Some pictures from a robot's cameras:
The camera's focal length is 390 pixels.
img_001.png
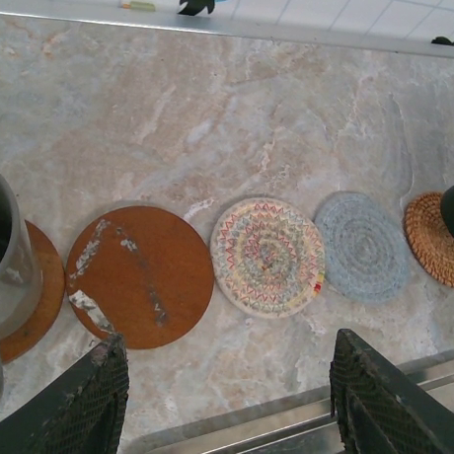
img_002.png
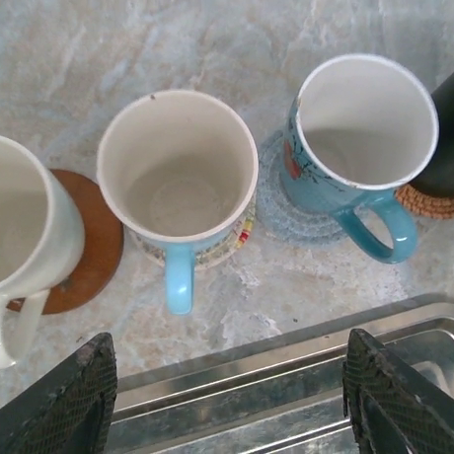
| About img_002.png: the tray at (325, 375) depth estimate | 28.4 centimetres |
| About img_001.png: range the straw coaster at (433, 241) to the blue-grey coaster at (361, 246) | 9.2 centimetres |
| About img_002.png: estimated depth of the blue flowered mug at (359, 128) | 26.6 centimetres |
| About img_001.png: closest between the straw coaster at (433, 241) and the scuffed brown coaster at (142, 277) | The scuffed brown coaster |
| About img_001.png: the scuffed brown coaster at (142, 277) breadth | 10.9 centimetres |
